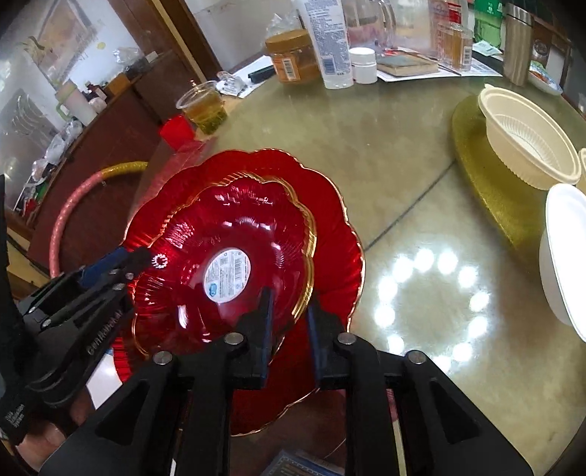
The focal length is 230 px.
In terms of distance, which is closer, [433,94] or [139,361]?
[139,361]

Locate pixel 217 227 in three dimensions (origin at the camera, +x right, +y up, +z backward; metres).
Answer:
(-0.062, 0.008, -0.184)

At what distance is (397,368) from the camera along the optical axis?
0.066 meters

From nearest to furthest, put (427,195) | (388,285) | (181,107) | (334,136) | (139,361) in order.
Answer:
(139,361), (388,285), (427,195), (334,136), (181,107)

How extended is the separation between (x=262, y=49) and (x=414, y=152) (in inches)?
23.01

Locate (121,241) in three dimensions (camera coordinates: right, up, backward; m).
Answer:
(-0.745, -0.013, -0.808)

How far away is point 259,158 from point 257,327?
4.94 inches

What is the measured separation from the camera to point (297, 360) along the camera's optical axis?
106 millimetres

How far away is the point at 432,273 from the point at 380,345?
0.240 ft

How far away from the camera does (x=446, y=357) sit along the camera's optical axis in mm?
134

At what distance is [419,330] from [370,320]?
4.2cm

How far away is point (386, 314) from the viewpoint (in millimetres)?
165

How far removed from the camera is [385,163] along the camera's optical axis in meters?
0.227

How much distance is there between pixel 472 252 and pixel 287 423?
206 millimetres

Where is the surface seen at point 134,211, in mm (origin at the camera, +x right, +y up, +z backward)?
(-261, 44, -318)

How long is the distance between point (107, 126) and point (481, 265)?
1.218 m

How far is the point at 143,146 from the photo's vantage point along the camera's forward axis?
2.855 feet

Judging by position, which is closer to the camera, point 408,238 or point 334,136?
point 408,238

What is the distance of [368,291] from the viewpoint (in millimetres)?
176

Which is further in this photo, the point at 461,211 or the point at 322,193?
the point at 461,211

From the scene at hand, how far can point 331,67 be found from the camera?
24.4 cm

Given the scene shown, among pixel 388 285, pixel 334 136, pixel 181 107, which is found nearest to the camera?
pixel 388 285

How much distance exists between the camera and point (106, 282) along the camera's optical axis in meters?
0.106
